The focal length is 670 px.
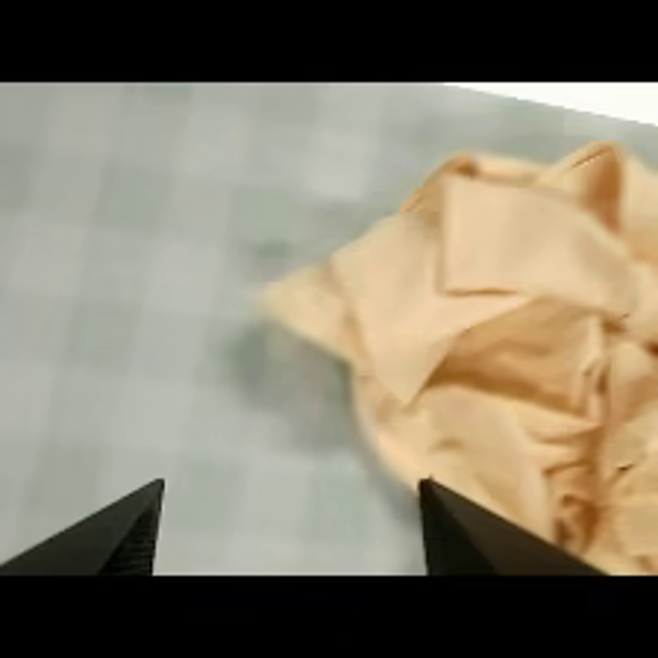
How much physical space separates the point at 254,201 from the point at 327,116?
0.233 ft

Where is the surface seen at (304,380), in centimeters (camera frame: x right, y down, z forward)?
(1.1, 0.9, 41.5)

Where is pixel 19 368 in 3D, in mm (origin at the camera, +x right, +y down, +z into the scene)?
(-158, 2, 398)

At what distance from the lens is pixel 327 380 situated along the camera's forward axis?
416 mm

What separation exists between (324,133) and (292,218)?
0.189 ft

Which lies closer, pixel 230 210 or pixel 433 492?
pixel 433 492

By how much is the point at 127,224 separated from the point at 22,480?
0.539 ft

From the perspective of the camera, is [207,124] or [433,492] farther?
[207,124]

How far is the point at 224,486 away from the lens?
0.406 m

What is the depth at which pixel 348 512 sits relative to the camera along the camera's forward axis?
412 millimetres

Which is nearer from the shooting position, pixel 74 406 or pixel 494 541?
pixel 494 541

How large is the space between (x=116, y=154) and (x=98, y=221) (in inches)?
1.70

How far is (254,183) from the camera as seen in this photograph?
41.8 cm

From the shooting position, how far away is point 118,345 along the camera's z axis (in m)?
0.406

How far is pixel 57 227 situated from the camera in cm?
40.7

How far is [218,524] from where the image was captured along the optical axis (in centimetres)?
40.3

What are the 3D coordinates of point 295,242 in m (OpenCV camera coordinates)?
(0.006, -0.077, 0.420)

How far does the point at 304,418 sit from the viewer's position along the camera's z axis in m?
0.414

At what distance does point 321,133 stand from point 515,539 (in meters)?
0.329

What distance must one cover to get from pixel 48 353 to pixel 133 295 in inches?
2.41

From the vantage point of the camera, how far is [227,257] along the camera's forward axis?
1.363 ft
